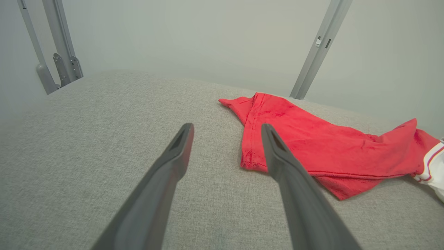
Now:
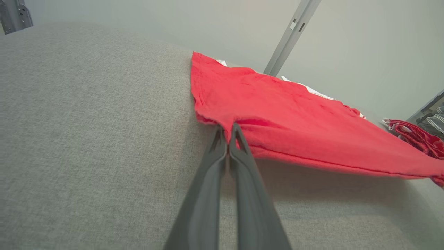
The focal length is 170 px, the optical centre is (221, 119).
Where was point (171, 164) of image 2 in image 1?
[192, 223]
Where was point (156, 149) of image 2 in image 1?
[178, 205]
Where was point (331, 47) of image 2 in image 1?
[364, 59]
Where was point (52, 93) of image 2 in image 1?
[87, 150]
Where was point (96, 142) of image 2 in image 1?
[122, 200]
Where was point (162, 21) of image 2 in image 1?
[188, 57]
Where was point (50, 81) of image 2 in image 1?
[86, 136]
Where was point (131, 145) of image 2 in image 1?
hidden
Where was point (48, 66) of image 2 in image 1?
[86, 121]
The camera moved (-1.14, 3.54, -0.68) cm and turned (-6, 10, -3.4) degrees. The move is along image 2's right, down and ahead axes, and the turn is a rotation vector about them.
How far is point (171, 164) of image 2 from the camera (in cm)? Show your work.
Same point in image 1: (192, 223)
Lens distortion: small
Corrected for the turn = (192, 223) rotated by (6, -10, 3.4) degrees = (157, 201)
Disparity in y = 201 − 164 = 37 px
Pixels from centre = 201 − 119 = 82 px
Depth = (focal length × move down − pixels from centre × move ahead) ÷ disparity = (170 × 3.54 − 82 × (-0.68)) ÷ 37 = (601.8 − (-55.76)) ÷ 37 = 657.56 ÷ 37 = 17.8 cm
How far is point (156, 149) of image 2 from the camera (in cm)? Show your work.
Same point in image 1: (178, 205)
Lens distortion: small
Corrected for the turn = (178, 205) rotated by (6, -10, 3.4) degrees = (143, 185)
Disparity in y = 185 − 149 = 36 px
Pixels from centre = 185 − 119 = 66 px
Depth = (focal length × move down − pixels from centre × move ahead) ÷ disparity = (170 × 3.54 − 66 × (-0.68)) ÷ 36 = (601.8 − (-44.88)) ÷ 36 = 646.68 ÷ 36 = 18.0 cm
